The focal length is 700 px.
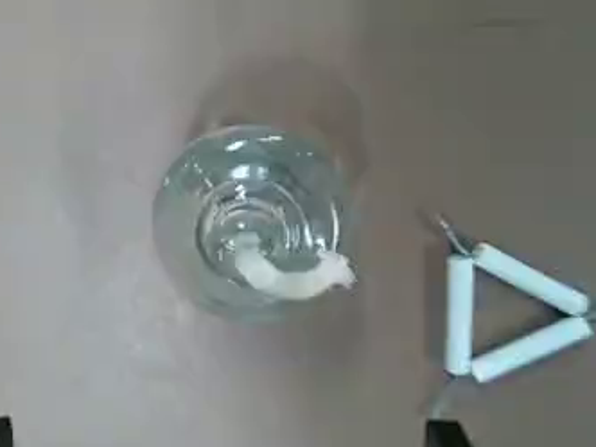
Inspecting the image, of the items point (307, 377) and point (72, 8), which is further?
point (307, 377)

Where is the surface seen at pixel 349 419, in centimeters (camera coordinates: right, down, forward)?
(2.4, 9.5, 34.3)

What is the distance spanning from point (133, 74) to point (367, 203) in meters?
0.120

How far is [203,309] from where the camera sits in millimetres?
328

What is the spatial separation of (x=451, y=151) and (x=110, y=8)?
0.536 ft

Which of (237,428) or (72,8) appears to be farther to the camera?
(237,428)

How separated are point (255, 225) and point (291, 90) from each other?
62 millimetres

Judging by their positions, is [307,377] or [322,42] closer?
[322,42]

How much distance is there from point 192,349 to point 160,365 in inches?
0.70

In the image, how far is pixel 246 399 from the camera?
1.111 feet

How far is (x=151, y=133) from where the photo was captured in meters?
0.309

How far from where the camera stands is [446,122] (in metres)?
0.313

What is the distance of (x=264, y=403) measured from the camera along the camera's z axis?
1.114 feet

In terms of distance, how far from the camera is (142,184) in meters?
0.314

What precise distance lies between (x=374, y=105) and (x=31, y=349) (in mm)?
198

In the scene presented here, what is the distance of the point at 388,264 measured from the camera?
32.6cm

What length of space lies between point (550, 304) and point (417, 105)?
11.2 cm

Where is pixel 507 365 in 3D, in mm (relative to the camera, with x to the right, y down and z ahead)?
(97, 66, 332)

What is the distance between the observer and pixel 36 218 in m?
0.316

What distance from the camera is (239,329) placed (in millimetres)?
331

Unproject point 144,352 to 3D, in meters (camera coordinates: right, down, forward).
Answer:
(-0.074, 0.062, 0.332)
